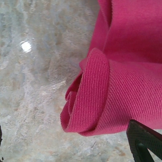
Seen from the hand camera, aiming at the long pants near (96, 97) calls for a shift up.
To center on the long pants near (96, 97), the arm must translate right.
